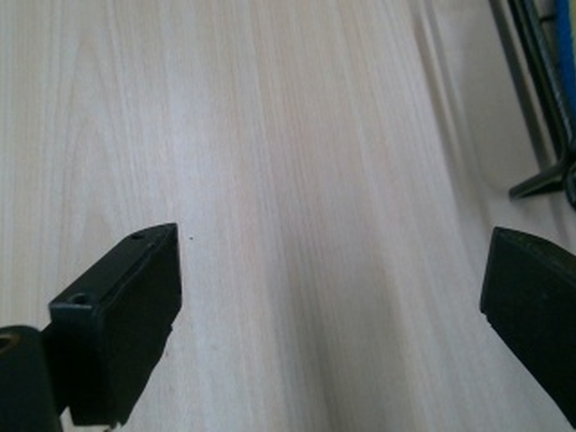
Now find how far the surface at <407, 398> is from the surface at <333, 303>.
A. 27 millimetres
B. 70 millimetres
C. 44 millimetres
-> C.
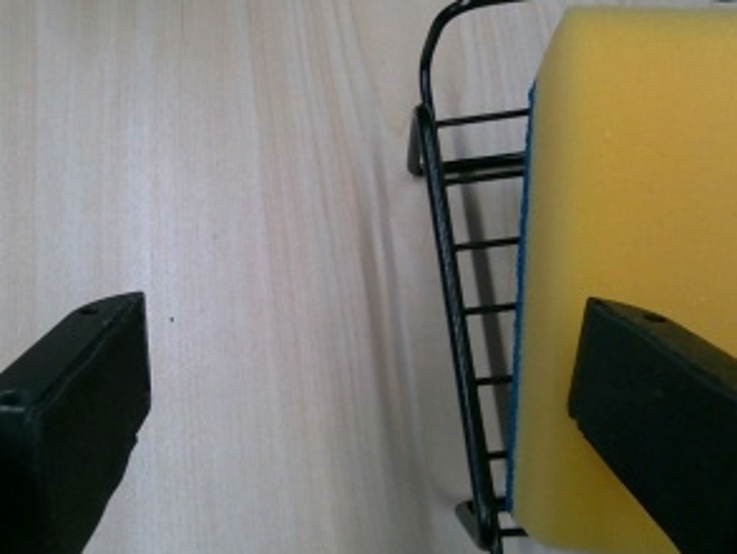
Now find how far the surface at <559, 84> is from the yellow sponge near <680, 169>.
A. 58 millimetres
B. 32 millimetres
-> B.
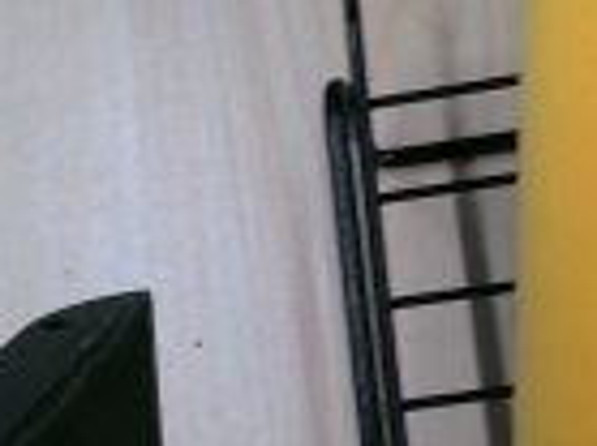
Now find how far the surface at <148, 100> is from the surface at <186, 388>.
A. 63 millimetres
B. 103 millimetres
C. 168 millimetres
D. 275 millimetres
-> A.
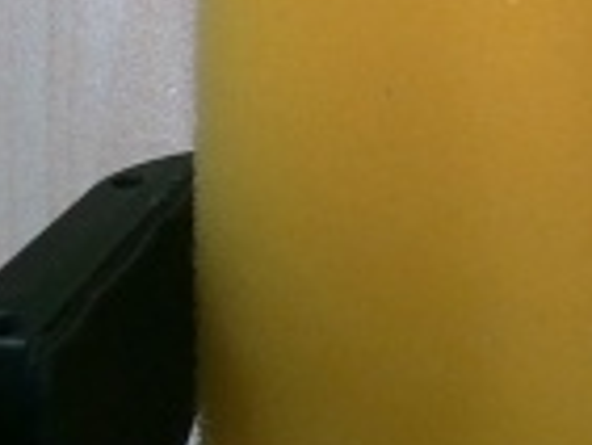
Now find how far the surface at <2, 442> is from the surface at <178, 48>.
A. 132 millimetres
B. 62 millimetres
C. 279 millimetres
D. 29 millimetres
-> B.
